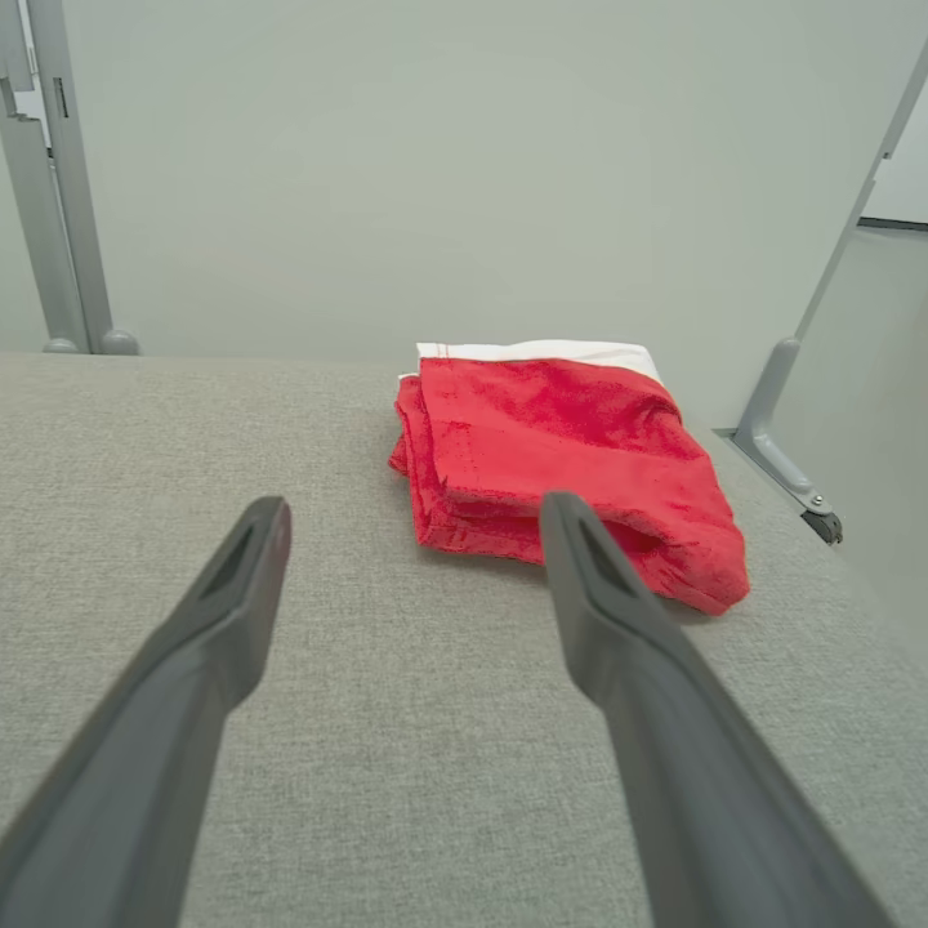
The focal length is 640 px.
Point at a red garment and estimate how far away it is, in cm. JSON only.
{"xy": [521, 427], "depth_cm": 32.4}
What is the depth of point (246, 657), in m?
0.08
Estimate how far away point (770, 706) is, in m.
0.24
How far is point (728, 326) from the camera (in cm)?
86.5
